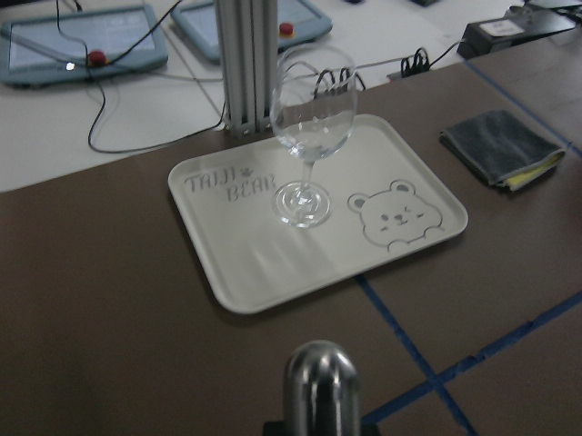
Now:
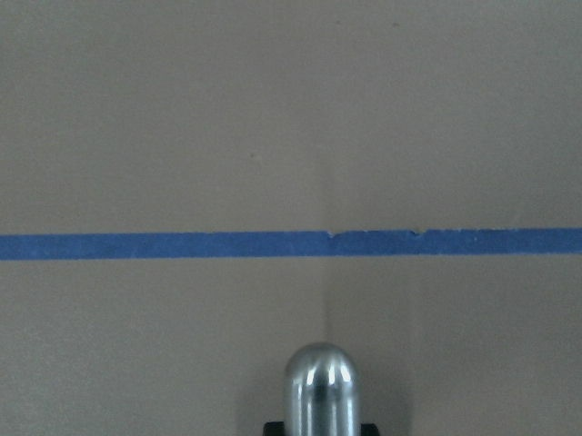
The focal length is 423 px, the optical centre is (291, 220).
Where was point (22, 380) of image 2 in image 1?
out of view
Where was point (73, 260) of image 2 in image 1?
out of view
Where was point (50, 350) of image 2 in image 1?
out of view
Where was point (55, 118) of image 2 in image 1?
out of view
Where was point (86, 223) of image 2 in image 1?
out of view
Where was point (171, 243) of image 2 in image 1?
out of view
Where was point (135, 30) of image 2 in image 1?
out of view
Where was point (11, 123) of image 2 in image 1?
out of view
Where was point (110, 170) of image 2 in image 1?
out of view
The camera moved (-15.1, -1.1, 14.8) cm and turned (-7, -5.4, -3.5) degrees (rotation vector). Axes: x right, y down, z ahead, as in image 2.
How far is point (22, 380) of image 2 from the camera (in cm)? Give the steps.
In image 1: out of view, so can't triangulate
Depth ≈ 16.6 cm
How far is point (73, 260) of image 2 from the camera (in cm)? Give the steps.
In image 1: out of view, so can't triangulate
Depth ≈ 16.3 cm
